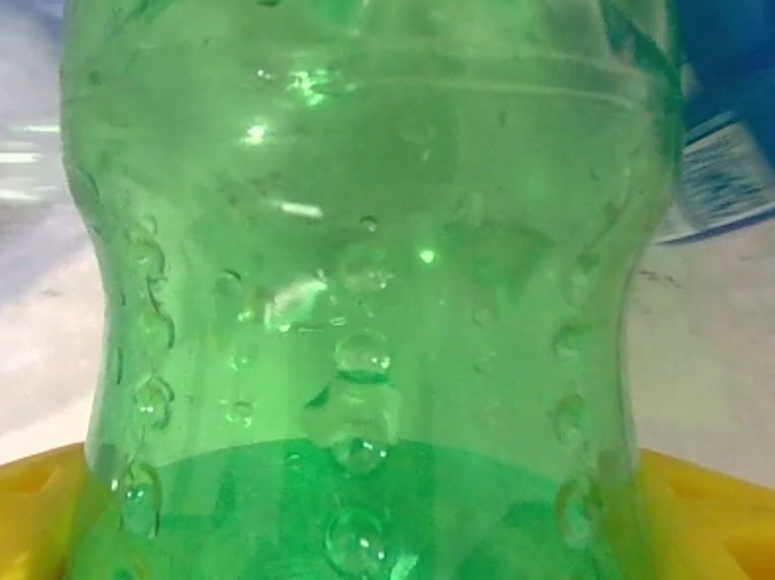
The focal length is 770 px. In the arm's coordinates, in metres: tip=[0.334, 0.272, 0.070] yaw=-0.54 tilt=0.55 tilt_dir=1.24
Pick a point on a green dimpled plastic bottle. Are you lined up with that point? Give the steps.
Green dimpled plastic bottle: pixel (363, 208)
Where the gripper would land: (357, 492)
Error right in the picture ≈ 0.005 m
Error up in the picture ≈ 0.031 m
Picture right, in the arm's axes = (cos(yaw), sin(yaw)) = (cos(-0.54), sin(-0.54)) = (0.858, -0.514)
Picture up, in the arm's axes = (-sin(yaw), cos(yaw)) = (0.514, 0.858)
Move = error right * picture right + error up * picture up = 0.005 * (0.858, -0.514) + 0.031 * (0.514, 0.858) = (0.020, 0.024) m
Target = tip + move = (0.334, 0.272) + (0.020, 0.024) = (0.354, 0.296) m
Length of the move = sqrt(0.020^2 + 0.024^2) = 0.031 m
Lined up (within 0.02 m)? 0.031 >= 0.02, so no
